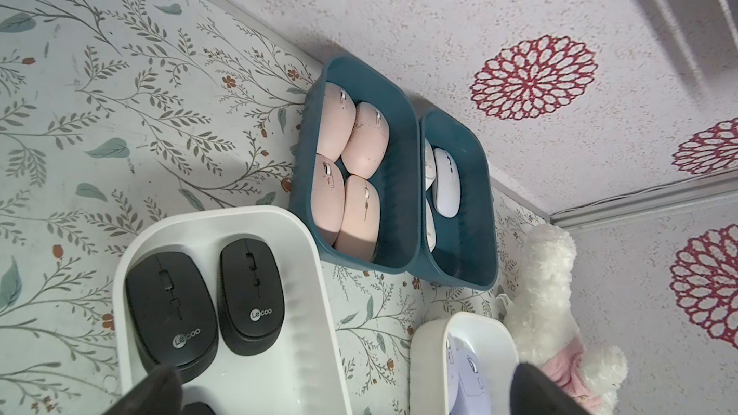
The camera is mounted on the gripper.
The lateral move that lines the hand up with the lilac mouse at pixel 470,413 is 15.0 cm to the right.
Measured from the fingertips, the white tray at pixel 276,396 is 27.8 cm away.
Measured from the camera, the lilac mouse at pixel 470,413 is 43.5 cm away.
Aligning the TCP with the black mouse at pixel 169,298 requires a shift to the left.
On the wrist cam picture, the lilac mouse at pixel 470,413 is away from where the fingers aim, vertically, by 34.8 cm down.
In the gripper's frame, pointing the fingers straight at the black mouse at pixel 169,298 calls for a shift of 14.3 cm to the left and 11.1 cm down.
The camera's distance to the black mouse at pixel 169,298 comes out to 27.5 cm.
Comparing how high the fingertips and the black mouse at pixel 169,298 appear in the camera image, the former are lower.
